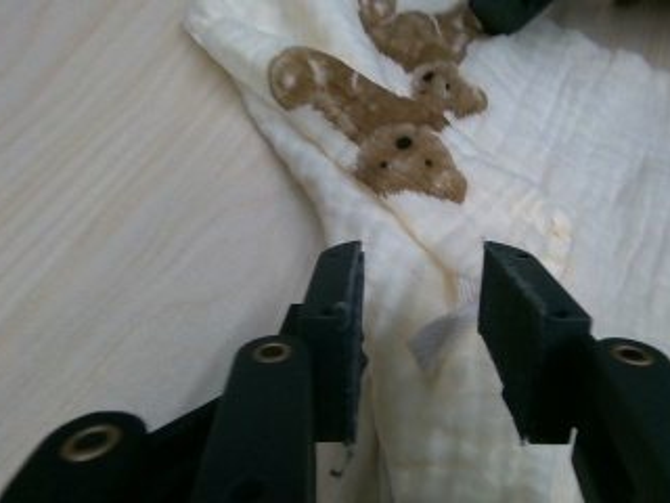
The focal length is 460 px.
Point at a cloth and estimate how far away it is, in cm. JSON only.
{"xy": [459, 139], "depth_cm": 16.3}
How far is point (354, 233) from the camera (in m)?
0.133
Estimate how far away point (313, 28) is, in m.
0.184
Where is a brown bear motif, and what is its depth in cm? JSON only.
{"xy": [407, 162], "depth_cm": 13.9}
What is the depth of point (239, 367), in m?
0.065
